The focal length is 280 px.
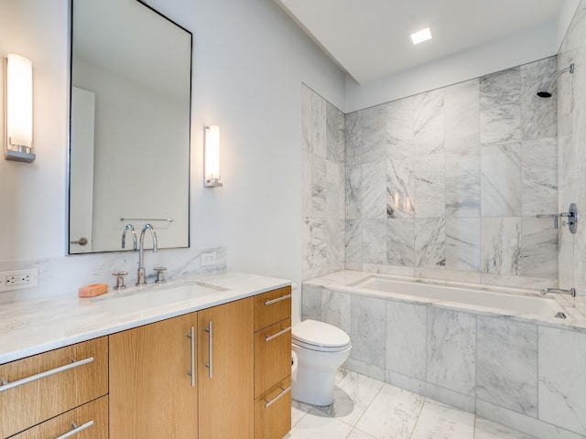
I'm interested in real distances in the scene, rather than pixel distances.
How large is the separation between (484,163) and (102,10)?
3091mm

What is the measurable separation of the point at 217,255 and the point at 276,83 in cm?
160

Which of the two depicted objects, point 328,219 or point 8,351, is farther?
point 328,219

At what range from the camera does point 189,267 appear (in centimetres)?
173

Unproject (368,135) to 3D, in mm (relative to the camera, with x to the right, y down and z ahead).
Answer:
(917, -1017, 3350)

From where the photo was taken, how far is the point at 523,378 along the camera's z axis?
172 centimetres

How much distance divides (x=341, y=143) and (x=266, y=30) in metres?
1.55

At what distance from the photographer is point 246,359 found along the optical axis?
1.33m

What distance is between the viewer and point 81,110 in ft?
4.33

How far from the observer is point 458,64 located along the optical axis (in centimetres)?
276

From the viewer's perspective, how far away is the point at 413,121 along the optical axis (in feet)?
9.95

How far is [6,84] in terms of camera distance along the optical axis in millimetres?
1085

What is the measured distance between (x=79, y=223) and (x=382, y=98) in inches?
125

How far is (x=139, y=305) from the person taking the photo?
1.38 meters

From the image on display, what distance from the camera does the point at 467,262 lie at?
2707mm

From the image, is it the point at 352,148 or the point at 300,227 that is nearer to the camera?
the point at 300,227

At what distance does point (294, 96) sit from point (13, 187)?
7.20 feet

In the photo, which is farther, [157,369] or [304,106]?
[304,106]

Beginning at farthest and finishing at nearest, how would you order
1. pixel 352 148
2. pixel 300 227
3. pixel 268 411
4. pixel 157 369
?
1. pixel 352 148
2. pixel 300 227
3. pixel 268 411
4. pixel 157 369

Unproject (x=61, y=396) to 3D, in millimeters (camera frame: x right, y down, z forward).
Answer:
(-664, 509, 792)

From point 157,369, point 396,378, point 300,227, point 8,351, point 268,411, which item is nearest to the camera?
point 8,351

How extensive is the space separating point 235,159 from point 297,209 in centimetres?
85

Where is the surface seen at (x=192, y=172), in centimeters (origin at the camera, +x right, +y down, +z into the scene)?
(-64, -30, 177)
